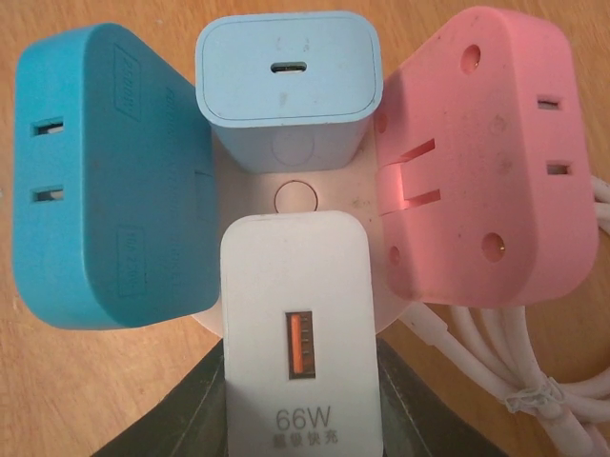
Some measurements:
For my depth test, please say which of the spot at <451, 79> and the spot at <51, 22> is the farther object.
the spot at <51, 22>

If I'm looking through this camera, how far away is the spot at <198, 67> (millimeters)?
86 millimetres

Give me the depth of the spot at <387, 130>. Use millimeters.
112 millimetres

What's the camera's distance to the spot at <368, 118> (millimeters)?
87 millimetres

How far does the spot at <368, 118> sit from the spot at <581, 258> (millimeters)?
51 millimetres

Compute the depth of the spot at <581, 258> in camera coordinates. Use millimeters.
67 millimetres

